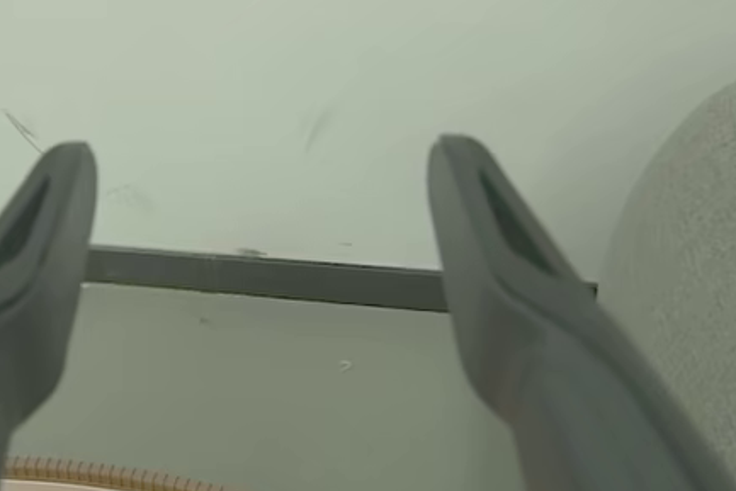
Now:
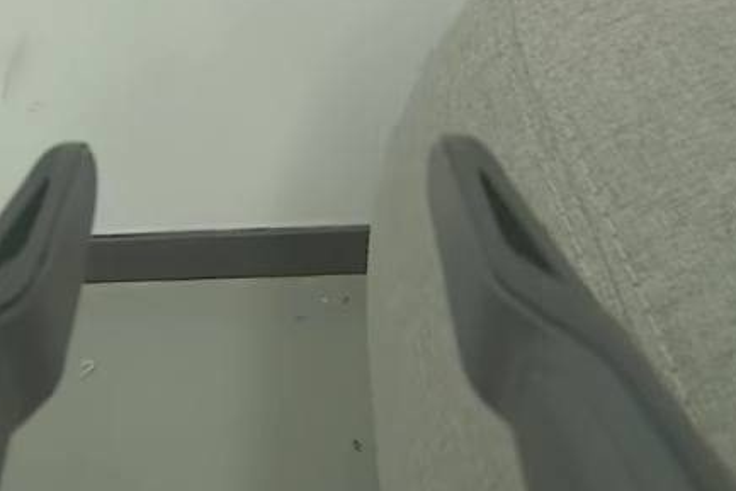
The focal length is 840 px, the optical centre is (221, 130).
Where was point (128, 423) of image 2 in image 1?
[372, 411]
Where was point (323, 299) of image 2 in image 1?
hidden
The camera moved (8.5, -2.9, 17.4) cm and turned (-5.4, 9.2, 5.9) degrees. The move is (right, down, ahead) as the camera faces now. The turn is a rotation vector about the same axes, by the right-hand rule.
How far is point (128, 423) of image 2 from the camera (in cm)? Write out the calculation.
Same point in image 1: (372, 411)
Lens distortion: small
Corrected for the turn = (372, 411) rotated by (5.4, -9.2, -5.9) degrees = (256, 312)
Disparity in x = 256 − 128 = 128 px
Pixels from centre = 256 − 221 = 35 px
Depth = (focal length × move right − pixels from centre × move ahead) ÷ disparity = (840 × 8.5 − 35 × 17.4) ÷ 128 = (7140 − 609) ÷ 128 = 6531 ÷ 128 = 51.0 cm
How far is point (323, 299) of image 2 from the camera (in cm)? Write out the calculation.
Same point in image 1: hidden, so can't triangulate
Depth ≈ 56.3 cm
